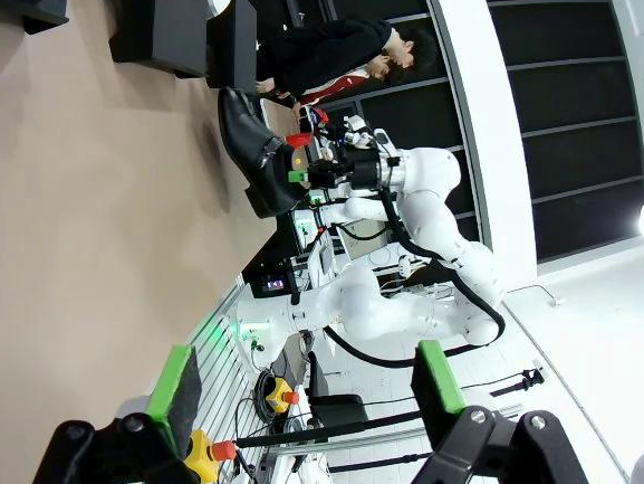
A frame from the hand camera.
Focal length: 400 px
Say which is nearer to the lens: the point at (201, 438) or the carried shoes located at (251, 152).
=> point at (201, 438)
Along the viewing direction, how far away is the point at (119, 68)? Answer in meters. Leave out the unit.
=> 0.484
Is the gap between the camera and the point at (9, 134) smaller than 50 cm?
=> yep
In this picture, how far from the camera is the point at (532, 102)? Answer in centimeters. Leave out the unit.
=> 393.9
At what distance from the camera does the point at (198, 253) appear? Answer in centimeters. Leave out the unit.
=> 63.9
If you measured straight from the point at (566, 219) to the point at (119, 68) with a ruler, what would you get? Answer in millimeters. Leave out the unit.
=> 4981
